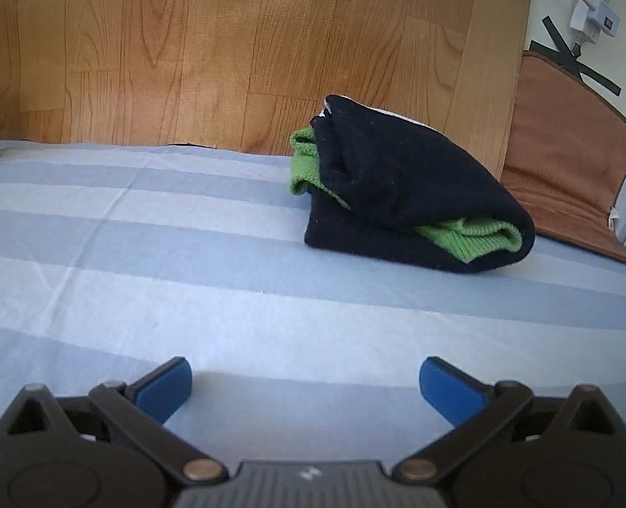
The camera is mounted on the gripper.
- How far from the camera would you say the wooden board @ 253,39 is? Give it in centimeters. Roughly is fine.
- approximately 36 cm
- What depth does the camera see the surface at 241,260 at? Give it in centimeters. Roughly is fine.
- approximately 22 cm
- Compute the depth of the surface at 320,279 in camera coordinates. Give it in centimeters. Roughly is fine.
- approximately 21 cm
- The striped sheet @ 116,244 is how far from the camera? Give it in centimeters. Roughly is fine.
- approximately 21 cm
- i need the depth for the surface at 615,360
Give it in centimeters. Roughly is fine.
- approximately 20 cm
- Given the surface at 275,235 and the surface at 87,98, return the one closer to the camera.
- the surface at 275,235
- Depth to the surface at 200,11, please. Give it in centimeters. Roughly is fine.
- approximately 34 cm
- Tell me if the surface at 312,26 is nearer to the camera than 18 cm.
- no
